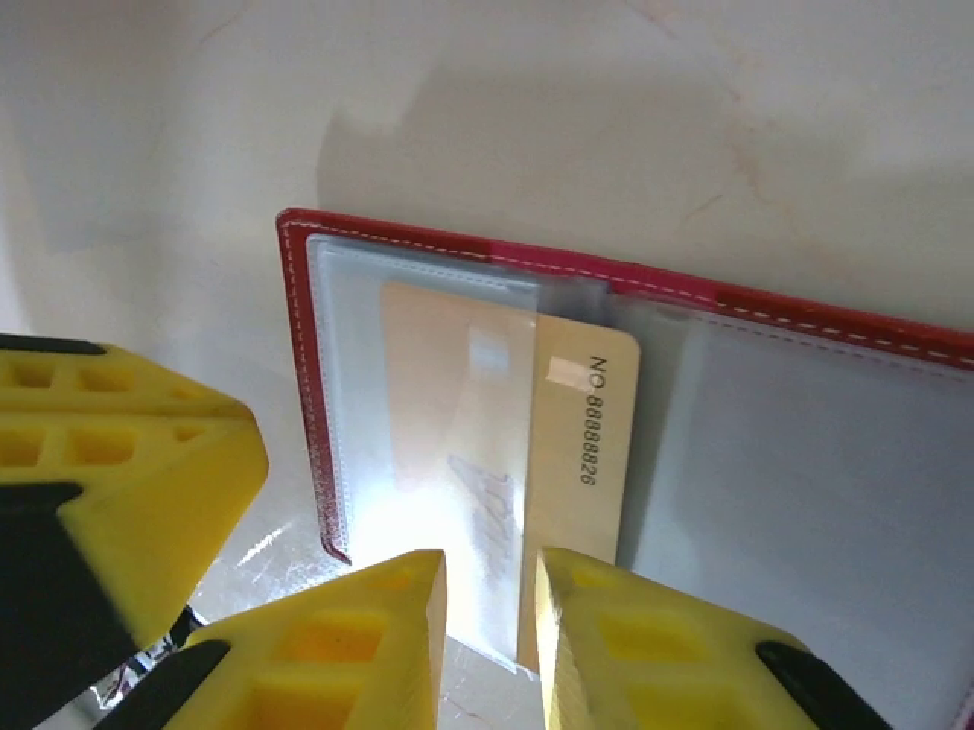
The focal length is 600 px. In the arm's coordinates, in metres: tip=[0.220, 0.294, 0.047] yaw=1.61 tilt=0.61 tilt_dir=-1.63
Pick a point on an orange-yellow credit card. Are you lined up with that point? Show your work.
Orange-yellow credit card: pixel (588, 441)
Where the gripper would land if it went straight down: (566, 503)
Error right in the image: about 0.004 m
Error up in the image: about 0.014 m
Image right, in the arm's axes = (cos(yaw), sin(yaw)) = (cos(1.61), sin(1.61)) = (-0.039, 0.999)
Image up, in the arm's axes = (-sin(yaw), cos(yaw)) = (-0.999, -0.039)
Move = error right * image right + error up * image up = 0.004 * (-0.039, 0.999) + 0.014 * (-0.999, -0.039) = (-0.014, 0.003) m
Goal = tip + move = (0.220, 0.294) + (-0.014, 0.003) = (0.206, 0.297) m
Distance to move = sqrt((-0.014)^2 + 0.003^2) = 0.014 m
Lined up (within 0.02 m)? 0.014 < 0.02, so yes
